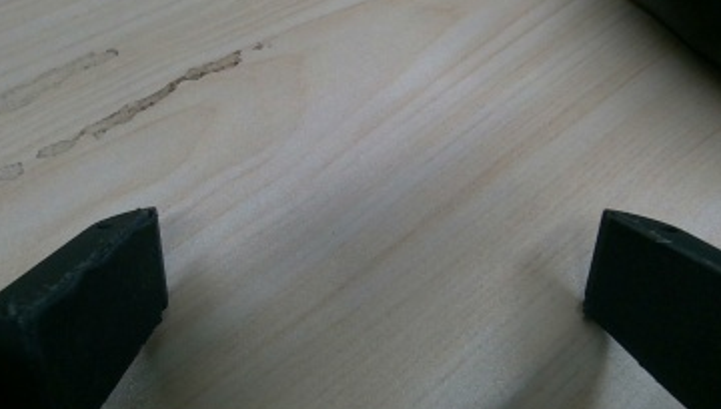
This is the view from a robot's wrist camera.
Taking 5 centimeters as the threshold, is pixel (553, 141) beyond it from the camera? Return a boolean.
True
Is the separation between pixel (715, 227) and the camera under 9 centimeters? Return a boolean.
False
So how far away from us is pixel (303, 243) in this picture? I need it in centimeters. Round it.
Looks like 11 centimeters.
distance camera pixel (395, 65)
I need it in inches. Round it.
Maybe 5 inches.
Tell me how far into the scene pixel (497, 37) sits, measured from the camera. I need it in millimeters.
It's roughly 139 millimeters from the lens.
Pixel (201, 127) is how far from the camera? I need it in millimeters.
Roughly 119 millimeters.
